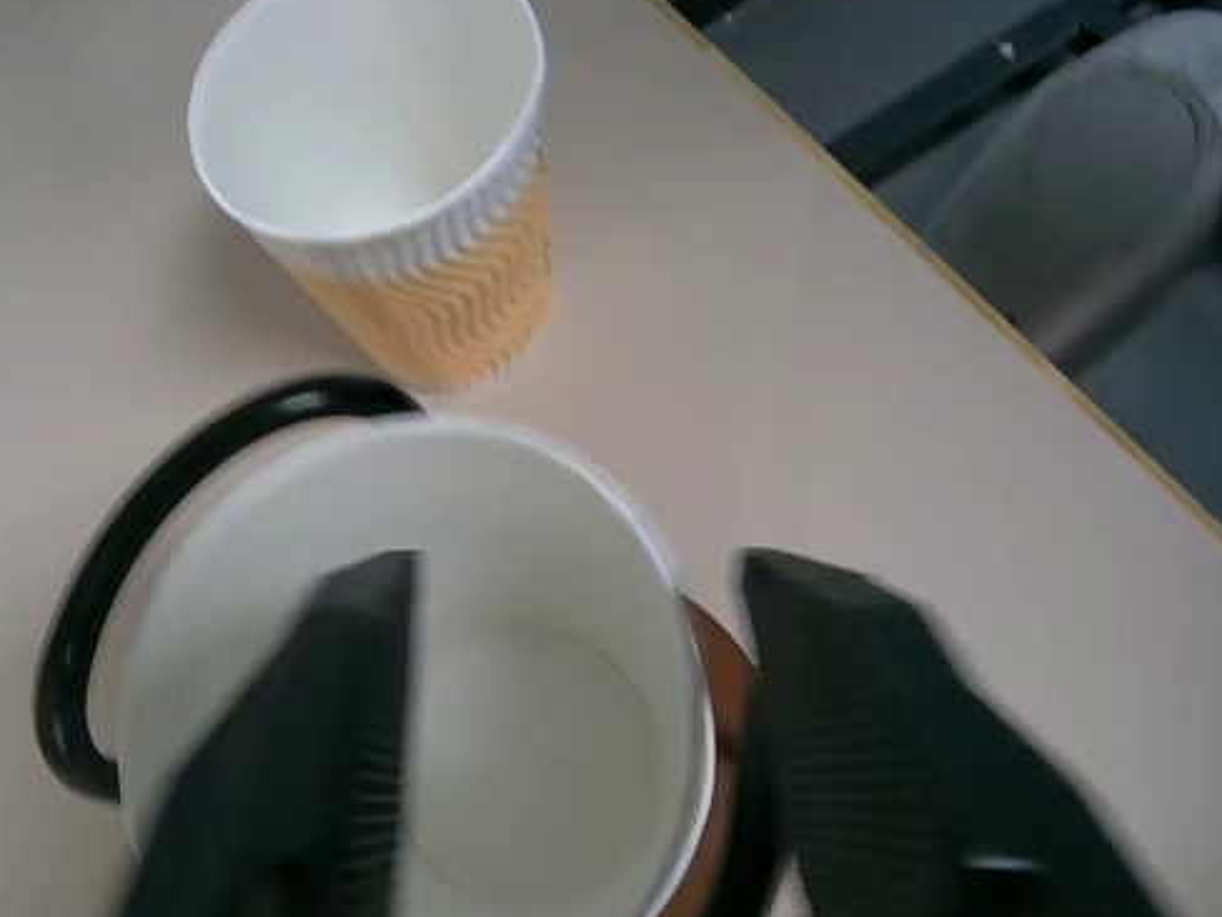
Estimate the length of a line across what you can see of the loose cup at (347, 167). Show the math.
Physical span: about 6.9 cm
Opposite edges: (197, 172), (543, 162)
Span in the image = sqrt((543 - 197)^2 + (172 - 162)^2) = 346 px
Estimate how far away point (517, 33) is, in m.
0.19
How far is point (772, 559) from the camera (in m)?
0.10
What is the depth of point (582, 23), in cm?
28.4
